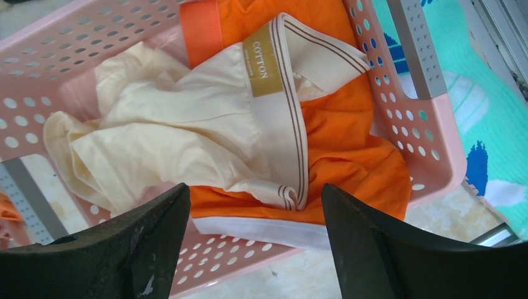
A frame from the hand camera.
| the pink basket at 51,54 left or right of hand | left |
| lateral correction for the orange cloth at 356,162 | right |
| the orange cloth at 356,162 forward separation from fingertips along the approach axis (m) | 0.044 |
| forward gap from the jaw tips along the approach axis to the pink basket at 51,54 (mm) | 102 |
